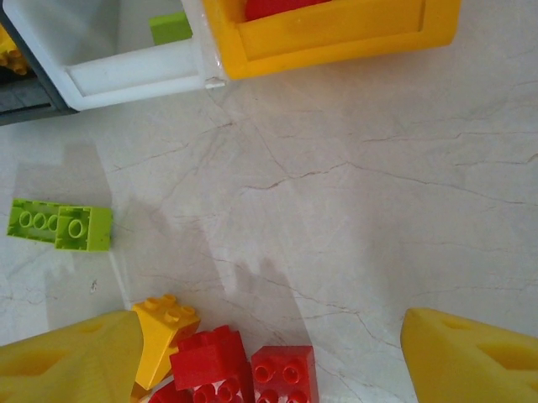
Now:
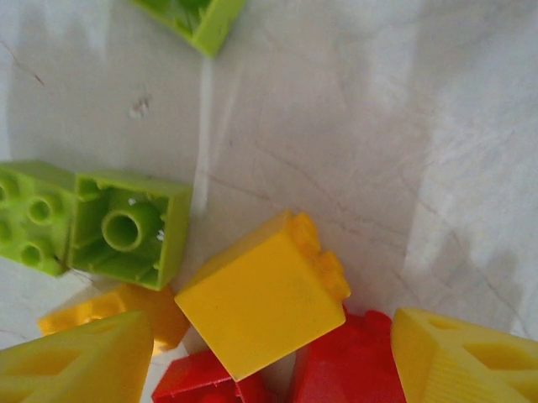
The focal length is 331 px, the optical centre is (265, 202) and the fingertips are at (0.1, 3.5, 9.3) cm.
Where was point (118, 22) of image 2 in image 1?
[75, 258]
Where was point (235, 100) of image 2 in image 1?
[125, 261]
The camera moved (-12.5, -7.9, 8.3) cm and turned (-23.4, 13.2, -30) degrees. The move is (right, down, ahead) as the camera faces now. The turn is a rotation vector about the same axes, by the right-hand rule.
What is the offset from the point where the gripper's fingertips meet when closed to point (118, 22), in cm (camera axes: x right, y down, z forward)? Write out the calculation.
In image 1: (75, 258)
Lens distortion: small
Without the rotation = (75, 258) rotated by (23.4, -13.2, 30) degrees = (-29, -35)
Parallax in x = -29 - 118 = -147 px
Pixels from centre = -29 - 265 = -294 px
Depth = (focal length * move right - pixels from centre * move ahead) / parallax = (331 * (-12.5) - (-294) * 8.3) / (-147) = (-4137.5 - (-2440.2)) / (-147) = -1697.3 / (-147) = 11.5 cm
Right of the camera = (x - centre x) * depth / focal length = (118 - 265) * 11.5 / 331 = -5.1 cm
Down from the camera = (y - centre y) * depth / focal length = (22 - 202) * 11.5 / 331 = -6.3 cm
Offset = (right, down, depth) - fingertips = (-5.1, -6.3, 11.5) - (0.1, 3.5, 9.3) = (-5.2, -9.8, 2.2) cm
Is that point where the fingertips would close? no
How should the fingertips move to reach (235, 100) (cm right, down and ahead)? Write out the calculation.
In image 1: (125, 261)
Lens distortion: small
Without the rotation = (125, 261) rotated by (23.4, -13.2, 30) degrees = (39, 9)
Parallax in x = 39 - 235 = -196 px
Pixels from centre = 39 - 265 = -226 px
Depth = (focal length * move right - pixels from centre * move ahead) / parallax = (331 * (-12.5) - (-226) * 8.3) / (-196) = (-4137.5 - (-1875.8)) / (-196) = -2261.7 / (-196) = 11.5 cm
Right of the camera = (x - centre x) * depth / focal length = (235 - 265) * 11.5 / 331 = -1.0 cm
Down from the camera = (y - centre y) * depth / focal length = (100 - 202) * 11.5 / 331 = -3.5 cm
Offset = (right, down, depth) - fingertips = (-1.0, -3.5, 11.5) - (0.1, 3.5, 9.3) = (-1.1, -7.0, 2.2) cm
Is that point where the fingertips would close? no
